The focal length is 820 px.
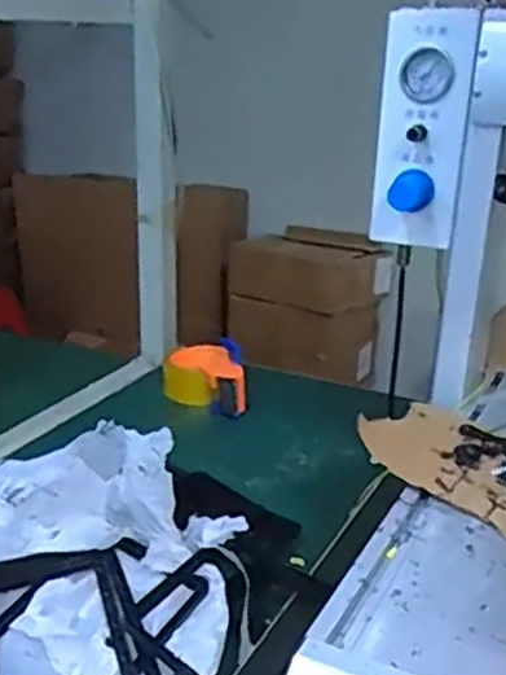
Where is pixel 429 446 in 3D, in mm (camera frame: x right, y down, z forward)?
(148, 93, 692)

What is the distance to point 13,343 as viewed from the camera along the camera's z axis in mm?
1578

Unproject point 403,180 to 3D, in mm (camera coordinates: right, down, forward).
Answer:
(131, -136, 730)

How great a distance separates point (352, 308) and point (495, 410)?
1403 mm

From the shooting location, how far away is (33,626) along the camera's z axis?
1.999ft

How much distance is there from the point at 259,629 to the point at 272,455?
45.4cm

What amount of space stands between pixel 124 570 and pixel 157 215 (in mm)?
637

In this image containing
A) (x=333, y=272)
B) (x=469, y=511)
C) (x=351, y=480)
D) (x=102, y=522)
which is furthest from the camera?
(x=333, y=272)

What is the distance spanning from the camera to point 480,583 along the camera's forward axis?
0.525 metres

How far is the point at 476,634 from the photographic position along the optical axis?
480mm

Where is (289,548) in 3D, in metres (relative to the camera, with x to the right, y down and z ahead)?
(0.035, 0.202, 0.773)

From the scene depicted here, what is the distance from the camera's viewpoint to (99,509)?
0.669m

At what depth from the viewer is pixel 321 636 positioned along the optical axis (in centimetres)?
47.3

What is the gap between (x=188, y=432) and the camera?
109.2 cm

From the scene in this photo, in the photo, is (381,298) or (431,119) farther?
(381,298)

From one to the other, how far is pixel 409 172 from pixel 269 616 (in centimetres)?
40.6

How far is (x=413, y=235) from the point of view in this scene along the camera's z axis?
77.7 cm

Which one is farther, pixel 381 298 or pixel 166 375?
pixel 381 298

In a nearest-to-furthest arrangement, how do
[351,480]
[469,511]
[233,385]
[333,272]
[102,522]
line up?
[469,511], [102,522], [351,480], [233,385], [333,272]

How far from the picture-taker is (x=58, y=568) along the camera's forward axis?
2.108 feet

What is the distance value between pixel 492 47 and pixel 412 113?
0.083 m

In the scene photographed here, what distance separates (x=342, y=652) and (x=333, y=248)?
79.57 inches

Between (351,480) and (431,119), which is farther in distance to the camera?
(351,480)
